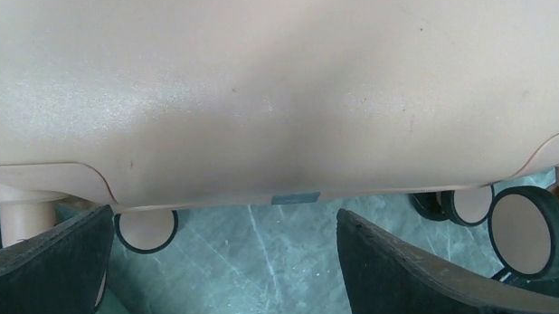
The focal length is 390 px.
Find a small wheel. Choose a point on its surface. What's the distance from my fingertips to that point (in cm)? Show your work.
Where the fingertips would meet: at (222, 215), depth ≈ 14.9 cm
Small wheel: at (531, 226), depth ≈ 22.1 cm
Forward = object depth − fingertip depth = 22.1 − 14.9 = 7.2 cm
Right of the fingertips ≈ 17.4 cm
Down from the fingertips ≈ 1.5 cm
Total distance = √(forward² + right² + down²) = √(7.2² + 17.4² + 1.5²) = 18.9 cm
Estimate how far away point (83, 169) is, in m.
0.17
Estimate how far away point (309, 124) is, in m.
0.17
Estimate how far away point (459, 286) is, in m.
0.08
